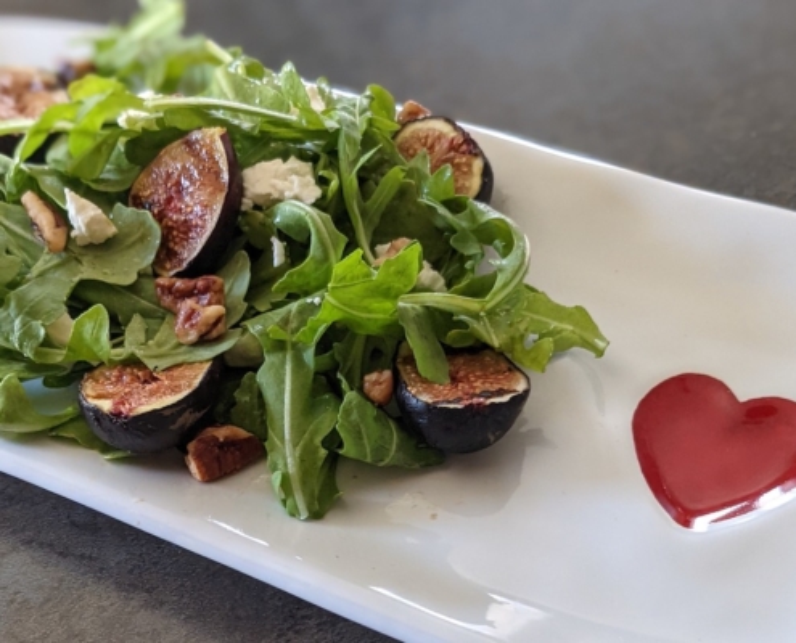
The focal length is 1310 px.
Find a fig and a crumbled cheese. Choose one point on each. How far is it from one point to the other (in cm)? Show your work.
Fig: at (192, 201), depth ~ 36.0 cm
Crumbled cheese: at (279, 182), depth ~ 35.7 cm
Gap across the image ~ 2.5 cm
Depth gap = 36.0 - 35.7 = 0.3 cm
Distance = sqrt(gap across the image**2 + depth gap**2) = sqrt(2.5**2 + 0.3**2) = 2.5 cm
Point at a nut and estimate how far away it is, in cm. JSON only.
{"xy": [222, 452], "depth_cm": 32.3}
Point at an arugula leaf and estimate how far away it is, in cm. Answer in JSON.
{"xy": [298, 420], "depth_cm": 32.4}
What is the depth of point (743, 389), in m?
0.35
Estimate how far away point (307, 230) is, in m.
0.35
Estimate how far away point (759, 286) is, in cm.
36.3
